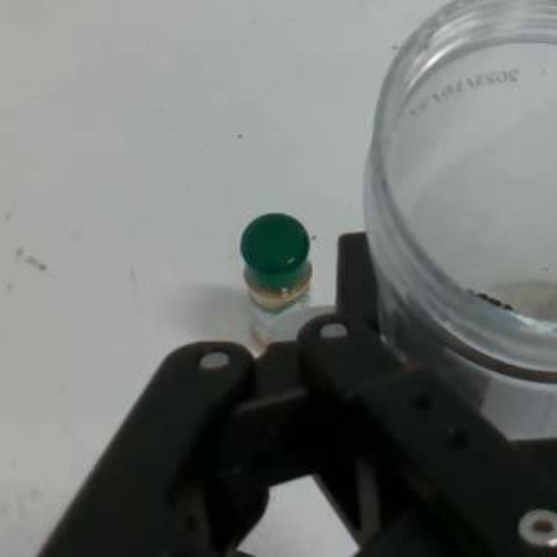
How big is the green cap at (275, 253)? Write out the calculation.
Physical size ≈ 4.0 cm
Opposite edges: (275, 213), (275, 288)
Size in the image = 288 − 213 = 75 px
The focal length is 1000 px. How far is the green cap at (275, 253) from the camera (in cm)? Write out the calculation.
Depth = focal length × physical size / size in the image = 1000 × 4.0 / 75 = 53.3 cm
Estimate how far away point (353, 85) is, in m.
0.73
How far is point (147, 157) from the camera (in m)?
0.68
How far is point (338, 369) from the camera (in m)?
0.13
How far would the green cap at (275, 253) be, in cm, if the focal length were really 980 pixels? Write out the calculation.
Depth = focal length × physical size / size in the image = 980 × 4.0 / 75 = 52.3 cm
